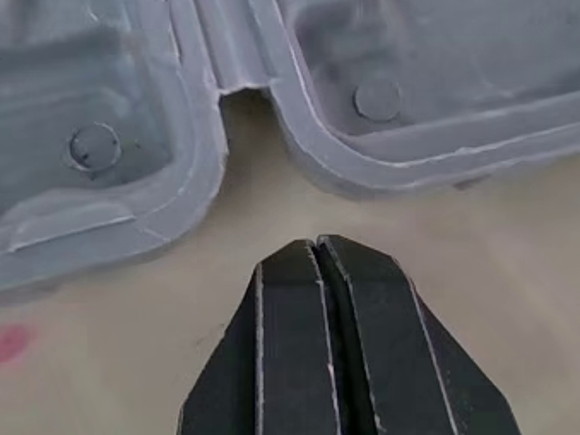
How far off is the spot at <67, 345> from the spot at <16, 76>?
1) 2 centimetres 2) 4 centimetres
Answer:
2)
Estimate depth: the spot at <65, 216>.
1) 8 centimetres 2) 12 centimetres
Answer:
1)
Is the spot at <368, 293> less than 10 centimetres away from where the picture was taken?
1) No 2) Yes
Answer:
2)
